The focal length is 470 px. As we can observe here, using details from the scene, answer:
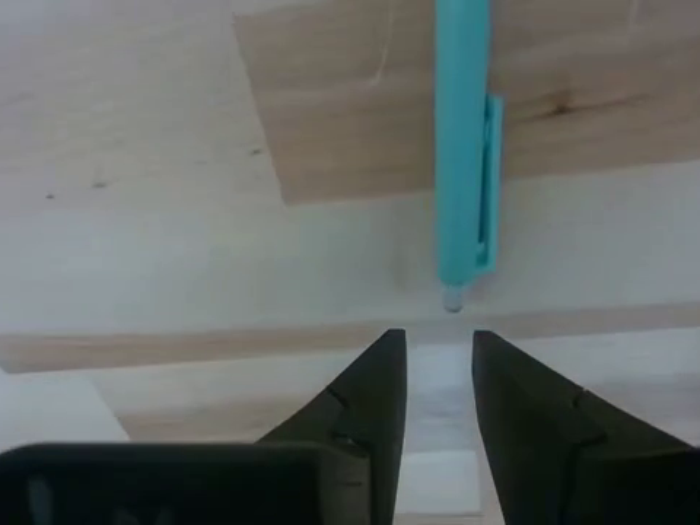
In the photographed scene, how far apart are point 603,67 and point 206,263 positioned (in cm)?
9.6

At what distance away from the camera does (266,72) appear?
3.66 inches

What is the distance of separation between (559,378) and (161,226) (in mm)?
93

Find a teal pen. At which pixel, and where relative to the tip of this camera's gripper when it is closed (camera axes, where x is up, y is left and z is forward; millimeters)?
[461, 139], offset (42, 0, -20)

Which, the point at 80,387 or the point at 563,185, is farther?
the point at 80,387

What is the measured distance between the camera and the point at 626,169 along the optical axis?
0.092m

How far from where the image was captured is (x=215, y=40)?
9.1 centimetres

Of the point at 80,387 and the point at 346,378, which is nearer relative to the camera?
the point at 346,378

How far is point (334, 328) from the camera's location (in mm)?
126

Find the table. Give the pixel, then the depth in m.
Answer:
[102, 131], 0.105 m

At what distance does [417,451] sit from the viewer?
0.485ft

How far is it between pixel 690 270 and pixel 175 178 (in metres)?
0.118

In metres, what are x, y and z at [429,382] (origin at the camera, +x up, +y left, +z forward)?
(-0.034, -0.023, 0.132)

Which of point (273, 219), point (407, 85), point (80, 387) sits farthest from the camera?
point (80, 387)

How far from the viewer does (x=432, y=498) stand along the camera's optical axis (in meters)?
0.160

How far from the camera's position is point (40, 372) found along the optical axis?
150mm

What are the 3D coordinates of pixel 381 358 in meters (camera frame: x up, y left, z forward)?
(-0.018, -0.006, 0.087)

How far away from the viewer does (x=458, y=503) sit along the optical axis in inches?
6.33

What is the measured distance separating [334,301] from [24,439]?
0.417 feet
